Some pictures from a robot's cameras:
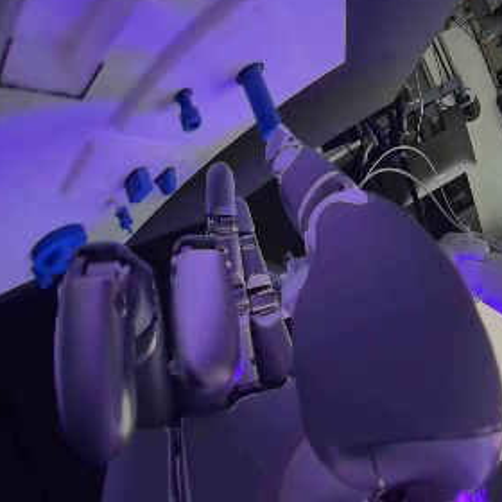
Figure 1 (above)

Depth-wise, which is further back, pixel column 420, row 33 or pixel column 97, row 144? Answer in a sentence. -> That would be pixel column 420, row 33.
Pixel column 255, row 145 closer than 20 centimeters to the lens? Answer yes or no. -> No.
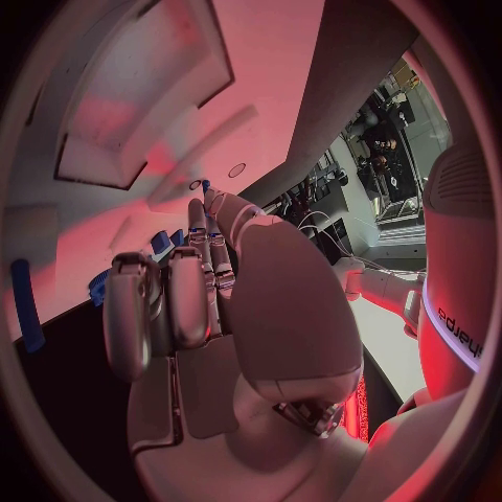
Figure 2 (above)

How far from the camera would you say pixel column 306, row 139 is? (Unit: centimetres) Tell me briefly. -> Looks like 19.5 centimeters.
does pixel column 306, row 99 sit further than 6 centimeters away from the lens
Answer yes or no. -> Yes.
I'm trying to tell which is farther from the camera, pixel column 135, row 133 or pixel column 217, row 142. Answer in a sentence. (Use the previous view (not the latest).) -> Pixel column 217, row 142 is deeper.
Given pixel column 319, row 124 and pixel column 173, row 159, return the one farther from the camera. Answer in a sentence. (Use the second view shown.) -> Pixel column 319, row 124 is the more distant one.
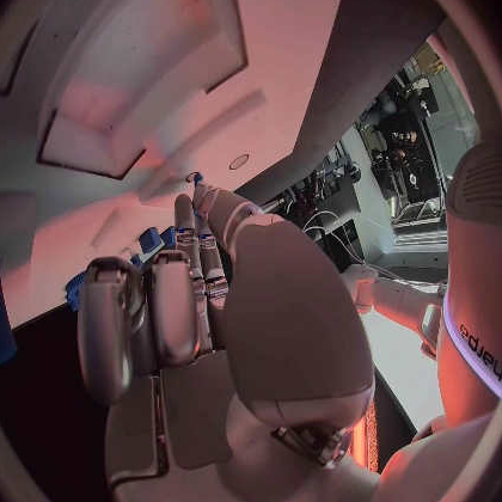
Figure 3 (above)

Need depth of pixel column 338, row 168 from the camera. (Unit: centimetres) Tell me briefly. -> Depth: 127.3 centimeters.
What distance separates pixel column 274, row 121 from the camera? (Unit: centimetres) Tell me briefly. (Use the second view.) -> Close to 11.0 centimeters.
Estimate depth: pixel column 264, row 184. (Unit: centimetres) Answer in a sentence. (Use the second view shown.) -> The depth is 31.6 centimeters.
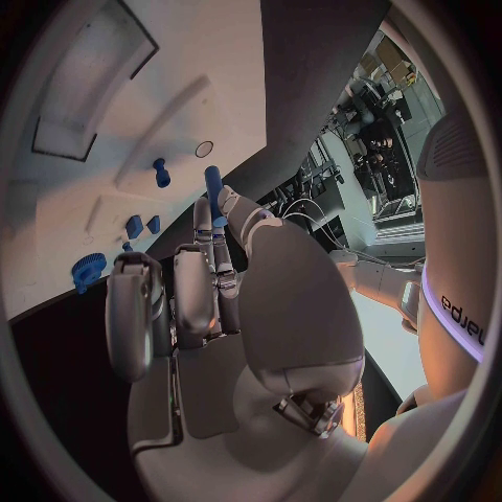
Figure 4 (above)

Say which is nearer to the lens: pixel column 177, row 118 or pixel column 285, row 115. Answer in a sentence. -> I'd say pixel column 177, row 118.
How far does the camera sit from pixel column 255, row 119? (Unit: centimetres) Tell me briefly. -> Looks like 14.6 centimeters.
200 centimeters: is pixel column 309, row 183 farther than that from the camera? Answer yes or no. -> No.
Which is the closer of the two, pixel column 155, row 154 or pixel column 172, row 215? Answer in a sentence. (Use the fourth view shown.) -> Pretty sure it's pixel column 155, row 154.
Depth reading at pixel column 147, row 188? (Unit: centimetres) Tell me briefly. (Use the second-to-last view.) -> Depth: 10.1 centimeters.
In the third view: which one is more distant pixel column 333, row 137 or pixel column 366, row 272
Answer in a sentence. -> My answer is pixel column 366, row 272.
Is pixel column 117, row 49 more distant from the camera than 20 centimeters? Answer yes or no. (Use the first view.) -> No.
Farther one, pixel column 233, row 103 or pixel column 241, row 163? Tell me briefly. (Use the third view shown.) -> Looks like pixel column 241, row 163.
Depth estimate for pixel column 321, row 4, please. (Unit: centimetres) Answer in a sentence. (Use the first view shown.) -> The camera is 12.4 centimeters from pixel column 321, row 4.
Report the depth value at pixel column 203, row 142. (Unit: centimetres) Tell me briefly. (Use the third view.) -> About 9.4 centimeters.
